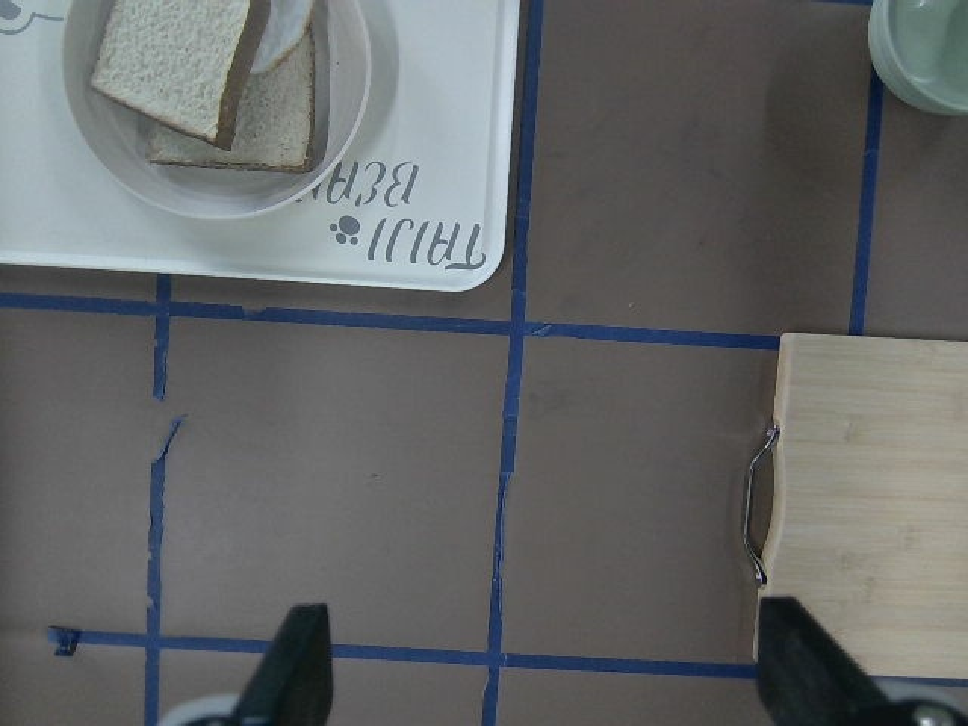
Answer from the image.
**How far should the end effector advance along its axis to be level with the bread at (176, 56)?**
11.7 in

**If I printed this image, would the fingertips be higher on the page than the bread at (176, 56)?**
No

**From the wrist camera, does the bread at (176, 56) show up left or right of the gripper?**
Left

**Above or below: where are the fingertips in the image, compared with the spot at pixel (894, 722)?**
Above

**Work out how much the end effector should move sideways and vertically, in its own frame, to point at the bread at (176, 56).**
Left: 8.1 in / up: 8.8 in

